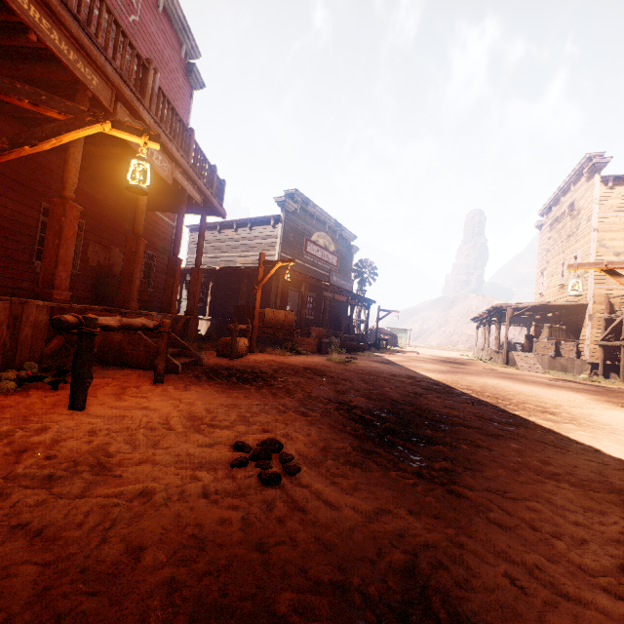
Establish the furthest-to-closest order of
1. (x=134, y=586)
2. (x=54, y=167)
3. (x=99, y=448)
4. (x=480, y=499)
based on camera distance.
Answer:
(x=54, y=167) → (x=99, y=448) → (x=480, y=499) → (x=134, y=586)

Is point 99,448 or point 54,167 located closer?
point 99,448

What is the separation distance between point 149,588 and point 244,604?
1.19 ft

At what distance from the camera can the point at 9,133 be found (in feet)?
21.8

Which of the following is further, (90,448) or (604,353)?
(604,353)

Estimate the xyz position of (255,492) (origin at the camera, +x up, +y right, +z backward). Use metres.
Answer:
(-1.10, -0.34, -1.90)

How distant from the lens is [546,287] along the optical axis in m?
23.9

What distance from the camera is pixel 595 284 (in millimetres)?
17094

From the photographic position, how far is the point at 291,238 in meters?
18.5

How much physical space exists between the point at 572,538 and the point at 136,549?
2312 mm

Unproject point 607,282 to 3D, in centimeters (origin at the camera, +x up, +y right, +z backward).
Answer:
(161, 1602, -1689)

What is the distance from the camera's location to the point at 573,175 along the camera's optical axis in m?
20.1

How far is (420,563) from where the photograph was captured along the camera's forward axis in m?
1.46

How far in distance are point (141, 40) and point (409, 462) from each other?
14773 mm

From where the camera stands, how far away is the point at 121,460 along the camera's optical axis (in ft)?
6.89

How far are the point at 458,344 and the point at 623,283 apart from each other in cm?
5832

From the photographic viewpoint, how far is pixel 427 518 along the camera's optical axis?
184 centimetres

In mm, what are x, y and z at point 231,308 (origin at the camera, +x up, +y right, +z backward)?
(207, -4890, -18969)

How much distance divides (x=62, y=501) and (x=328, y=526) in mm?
1361

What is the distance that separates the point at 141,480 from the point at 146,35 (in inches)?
577

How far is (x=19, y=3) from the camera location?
354 centimetres

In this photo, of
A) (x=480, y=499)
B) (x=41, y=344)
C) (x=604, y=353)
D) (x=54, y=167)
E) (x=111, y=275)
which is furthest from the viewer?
(x=604, y=353)
